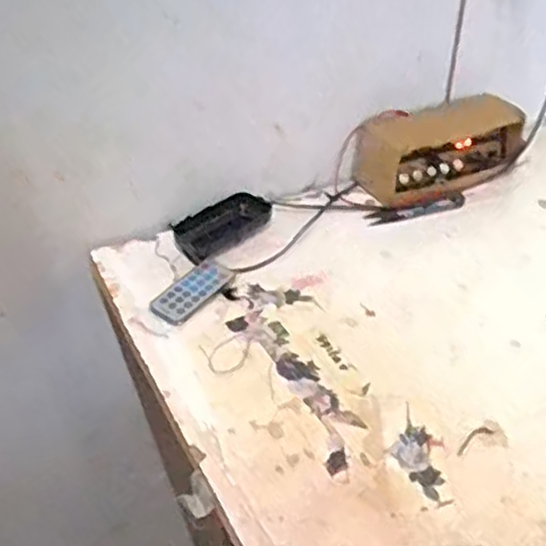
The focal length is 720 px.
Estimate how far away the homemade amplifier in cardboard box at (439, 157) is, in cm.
83.1
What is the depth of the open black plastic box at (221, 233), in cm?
76.9
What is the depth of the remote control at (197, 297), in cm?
69.1
